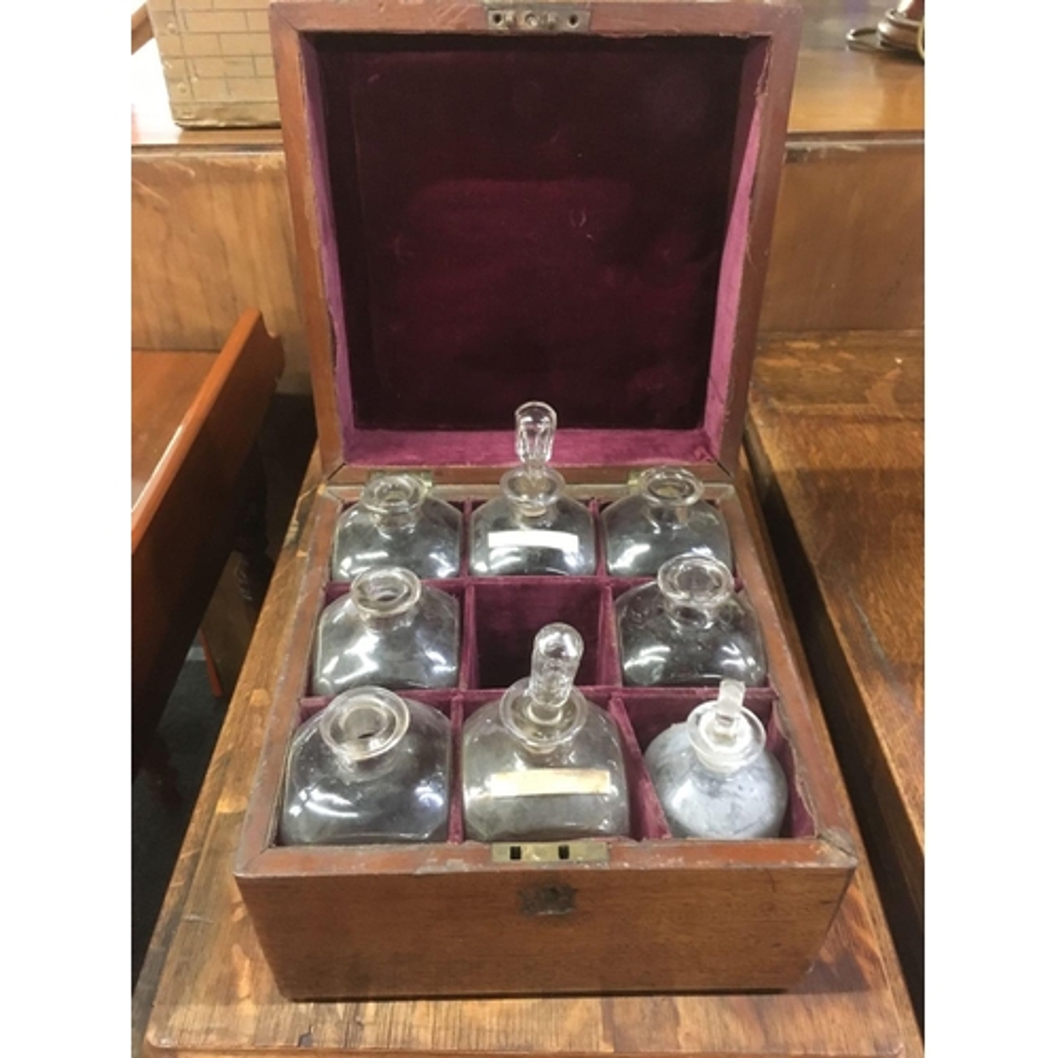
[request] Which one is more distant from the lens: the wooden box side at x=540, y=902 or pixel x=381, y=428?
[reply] Pixel x=381, y=428 is deeper.
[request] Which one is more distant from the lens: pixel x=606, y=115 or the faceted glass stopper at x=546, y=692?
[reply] Pixel x=606, y=115 is deeper.
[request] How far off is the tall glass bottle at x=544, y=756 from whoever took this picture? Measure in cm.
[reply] Looks like 61.5 cm.
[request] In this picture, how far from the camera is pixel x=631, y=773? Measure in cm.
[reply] It's 63.9 cm away.
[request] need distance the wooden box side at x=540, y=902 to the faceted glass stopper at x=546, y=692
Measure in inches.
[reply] Straight line: 3.4 in.
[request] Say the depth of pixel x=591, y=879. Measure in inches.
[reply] Looks like 23.1 in.
